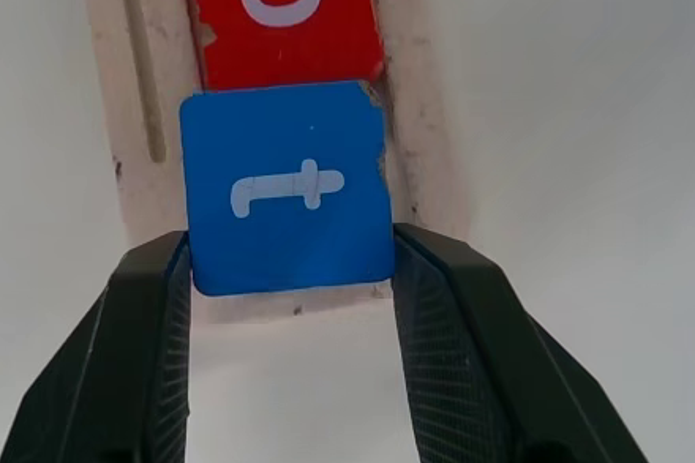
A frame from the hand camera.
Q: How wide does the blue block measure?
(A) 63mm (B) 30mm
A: B
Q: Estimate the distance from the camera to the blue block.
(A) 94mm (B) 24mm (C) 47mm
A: A
